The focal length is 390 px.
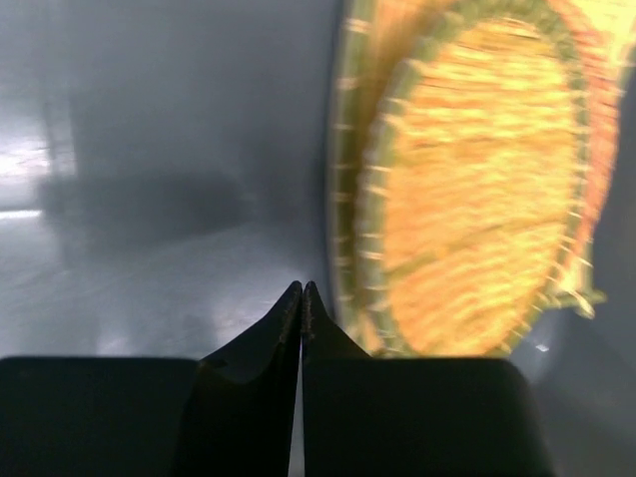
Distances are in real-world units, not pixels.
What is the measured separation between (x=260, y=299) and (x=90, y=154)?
0.09m

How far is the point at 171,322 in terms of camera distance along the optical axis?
0.17 meters

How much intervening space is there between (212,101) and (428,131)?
0.288ft

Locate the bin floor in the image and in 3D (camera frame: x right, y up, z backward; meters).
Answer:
(179, 249), at (-0.057, -0.005, -0.161)

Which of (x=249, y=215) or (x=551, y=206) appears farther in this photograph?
(x=551, y=206)

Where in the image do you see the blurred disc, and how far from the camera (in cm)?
(477, 190), 19.1 cm

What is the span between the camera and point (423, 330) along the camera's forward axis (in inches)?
7.12

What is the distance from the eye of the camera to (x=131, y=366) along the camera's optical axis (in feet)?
0.11

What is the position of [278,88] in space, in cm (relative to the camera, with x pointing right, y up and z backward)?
(-1.6, 6.2, -16.1)

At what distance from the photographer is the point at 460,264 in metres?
0.20

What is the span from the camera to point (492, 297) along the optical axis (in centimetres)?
21.2

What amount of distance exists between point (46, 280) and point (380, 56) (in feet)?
0.52

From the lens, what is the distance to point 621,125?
0.832 feet

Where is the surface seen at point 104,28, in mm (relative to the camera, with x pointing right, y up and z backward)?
(-71, 70, -129)

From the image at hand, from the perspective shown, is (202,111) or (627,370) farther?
(627,370)

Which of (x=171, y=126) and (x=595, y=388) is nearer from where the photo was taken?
(x=171, y=126)

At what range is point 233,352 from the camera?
0.261 feet

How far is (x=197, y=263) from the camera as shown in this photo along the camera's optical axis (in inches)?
6.56

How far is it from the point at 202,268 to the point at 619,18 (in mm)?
250
